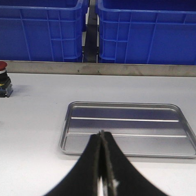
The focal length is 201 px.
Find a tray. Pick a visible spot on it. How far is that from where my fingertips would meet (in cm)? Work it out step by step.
Where the fingertips would meet: at (102, 148), depth ≈ 11.7 cm
Tray: at (131, 145), depth ≈ 34.5 cm
Forward = object depth - fingertip depth = 34.5 - 11.7 = 22.8 cm
Right of the fingertips ≈ 5.5 cm
Down from the fingertips ≈ 5.7 cm
Straight-line distance = sqrt(forward^2 + right^2 + down^2) = sqrt(22.8^2 + 5.5^2 + 5.7^2) = 24.1 cm
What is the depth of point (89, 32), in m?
0.739
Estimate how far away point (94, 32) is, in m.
0.731
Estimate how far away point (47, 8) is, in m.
0.477
